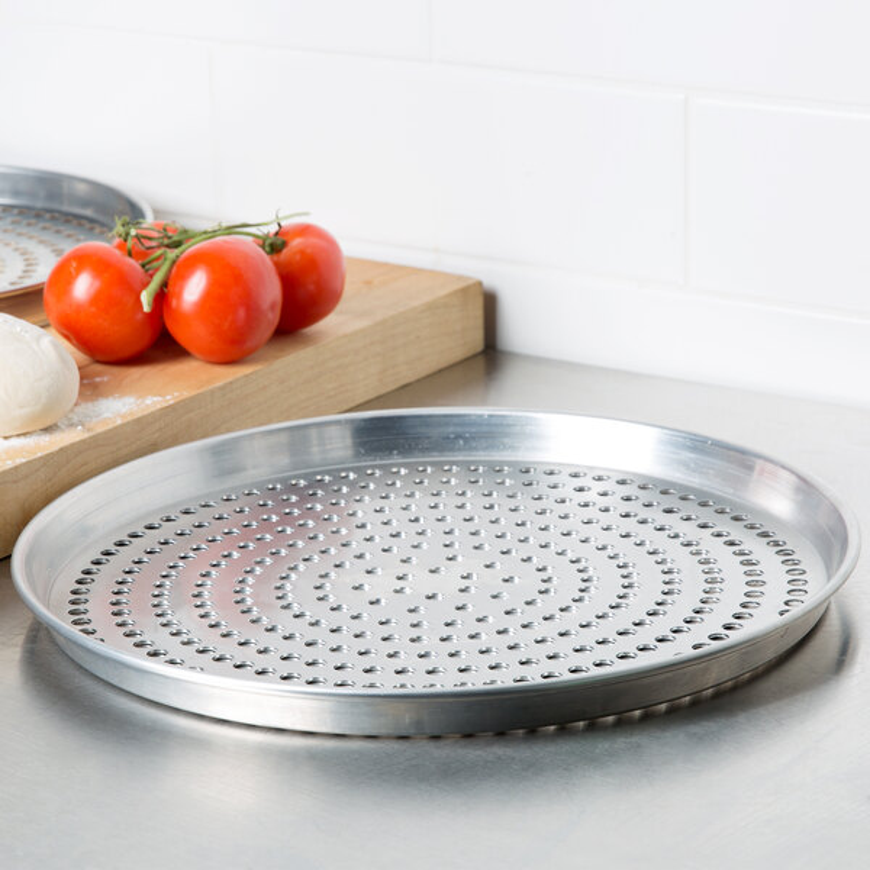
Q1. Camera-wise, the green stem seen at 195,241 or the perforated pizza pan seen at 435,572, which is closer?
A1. perforated pizza pan

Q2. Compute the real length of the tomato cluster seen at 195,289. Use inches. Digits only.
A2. 6.5

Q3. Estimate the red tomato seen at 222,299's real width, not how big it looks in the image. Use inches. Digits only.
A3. 2.8

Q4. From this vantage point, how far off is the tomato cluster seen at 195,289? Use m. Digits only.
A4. 1.325

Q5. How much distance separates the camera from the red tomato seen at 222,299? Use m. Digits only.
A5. 1.321

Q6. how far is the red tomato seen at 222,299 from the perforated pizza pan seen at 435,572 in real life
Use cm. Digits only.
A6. 23.4

